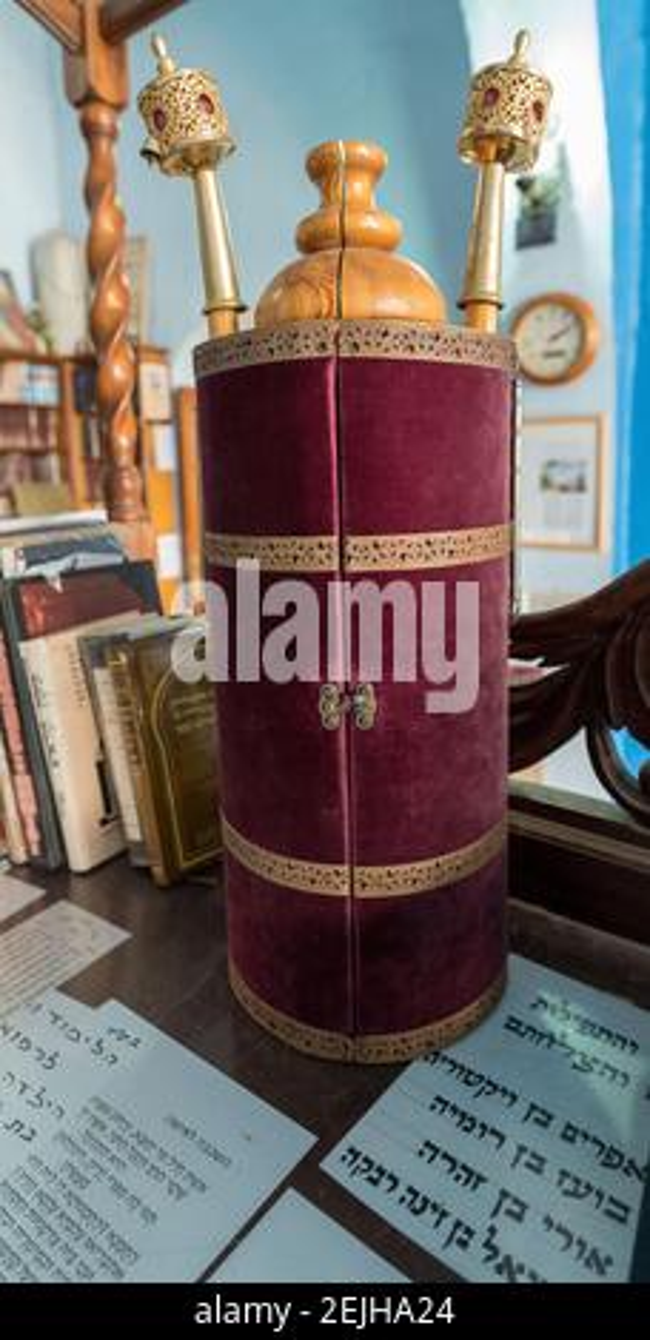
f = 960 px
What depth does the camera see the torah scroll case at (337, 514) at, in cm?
As far as I can tell, the torah scroll case at (337, 514) is 64.9 cm from the camera.
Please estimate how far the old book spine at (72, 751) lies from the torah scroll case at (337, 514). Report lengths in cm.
As the crow flies, the old book spine at (72, 751) to the torah scroll case at (337, 514) is 49.6 cm.
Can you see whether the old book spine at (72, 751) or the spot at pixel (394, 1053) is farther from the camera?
Of the old book spine at (72, 751) and the spot at pixel (394, 1053), the one sitting further away is the old book spine at (72, 751).
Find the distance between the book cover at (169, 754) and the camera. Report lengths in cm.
The image puts the book cover at (169, 754) at a depth of 97.9 cm.
